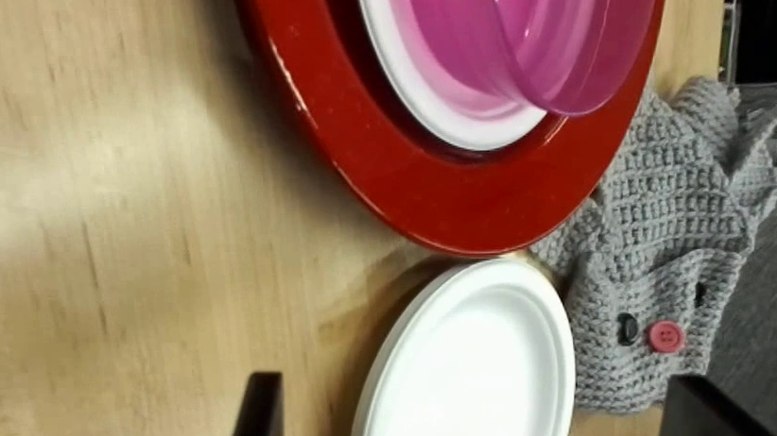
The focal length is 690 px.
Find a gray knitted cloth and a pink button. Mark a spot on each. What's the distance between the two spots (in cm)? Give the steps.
Gray knitted cloth: at (668, 216), depth ≈ 37.3 cm
Pink button: at (665, 336), depth ≈ 37.4 cm
Gap across the image ≈ 6.5 cm
Depth gap = 37.4 − 37.3 = 0.1 cm
Distance = √(gap across the image² + depth gap²) = √(6.5² + 0.1²) = 6.5 cm
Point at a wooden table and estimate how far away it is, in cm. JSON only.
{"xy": [25, 311], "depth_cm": 18.6}
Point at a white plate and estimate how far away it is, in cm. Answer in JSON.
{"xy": [463, 425], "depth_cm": 32.2}
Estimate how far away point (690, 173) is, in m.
0.367
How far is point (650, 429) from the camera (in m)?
0.483
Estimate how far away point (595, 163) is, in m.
0.317
